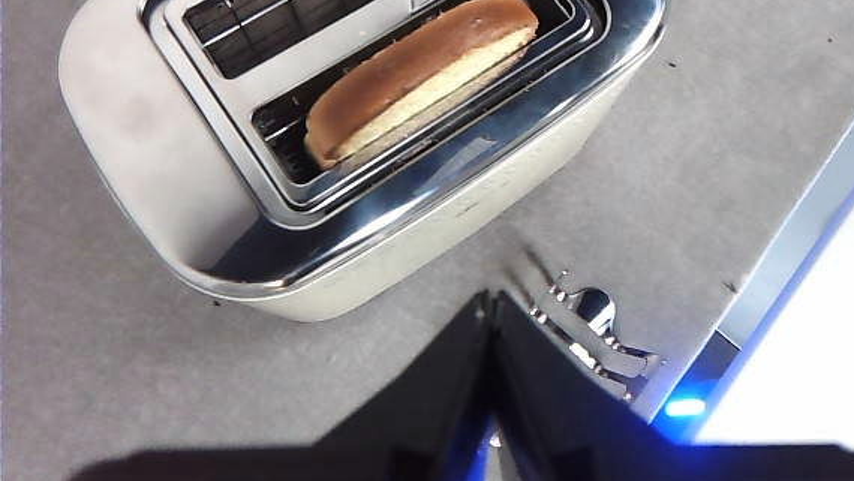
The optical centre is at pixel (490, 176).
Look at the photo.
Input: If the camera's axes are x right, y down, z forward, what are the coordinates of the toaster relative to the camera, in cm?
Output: (-11.6, -4.5, 27.2)
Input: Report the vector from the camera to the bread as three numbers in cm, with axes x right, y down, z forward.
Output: (-2.6, -4.0, 26.3)
